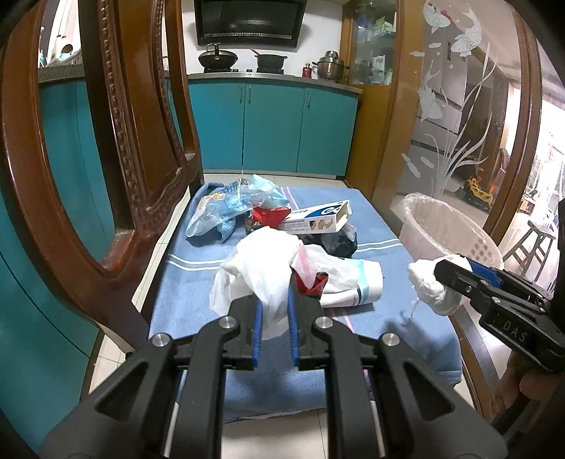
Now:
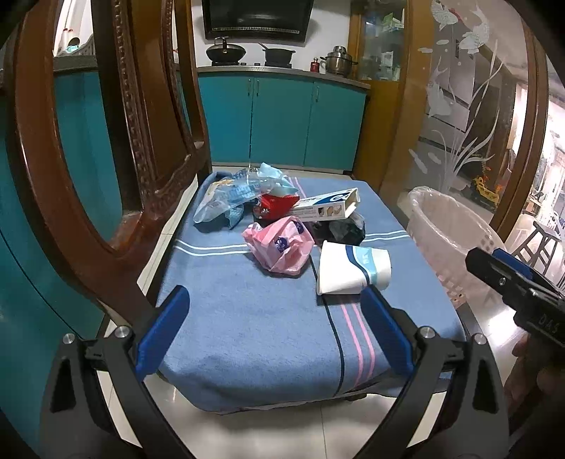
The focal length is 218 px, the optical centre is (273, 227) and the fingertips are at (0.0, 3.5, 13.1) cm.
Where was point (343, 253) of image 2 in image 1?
[335, 266]
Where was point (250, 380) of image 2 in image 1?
[245, 393]
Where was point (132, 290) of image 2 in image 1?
[126, 308]
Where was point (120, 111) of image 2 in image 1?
[109, 129]
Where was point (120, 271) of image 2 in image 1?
[114, 290]
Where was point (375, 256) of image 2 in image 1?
[367, 268]
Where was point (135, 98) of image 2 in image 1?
[123, 113]
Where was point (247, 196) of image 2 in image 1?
[239, 209]
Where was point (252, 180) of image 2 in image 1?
[243, 194]
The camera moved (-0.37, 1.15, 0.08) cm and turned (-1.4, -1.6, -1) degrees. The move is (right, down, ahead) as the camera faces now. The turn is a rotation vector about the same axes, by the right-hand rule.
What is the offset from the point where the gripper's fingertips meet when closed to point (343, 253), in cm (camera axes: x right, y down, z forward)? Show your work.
In image 1: (335, 266)
Lens distortion: small
With the camera's turn undone = (335, 266) rotated by (1.4, 1.6, 1) degrees = (341, 262)
Parallax in y = 262 - 253 = 9 px, too small to triangulate
Estimated depth ≈ 25.2 cm
Right of the camera ≈ 8.4 cm
Down from the camera ≈ 3.2 cm
From the fingertips = (right, down, depth) - fingertips = (8.4, 3.2, 25.2) - (0.0, 3.5, 13.1) = (8.4, -0.3, 12.1) cm
Would closing now pinch that exact spot? no
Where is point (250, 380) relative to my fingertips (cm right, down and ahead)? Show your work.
In image 1: (245, 393)
Lens distortion: too large to triangulate
Estimated depth ≈ 16.9 cm
Right of the camera ≈ -2.2 cm
Down from the camera ≈ 14.6 cm
From the fingertips = (right, down, depth) - fingertips = (-2.2, 14.6, 16.9) - (0.0, 3.5, 13.1) = (-2.2, 11.1, 3.8) cm
Would closing now pinch that exact spot? no
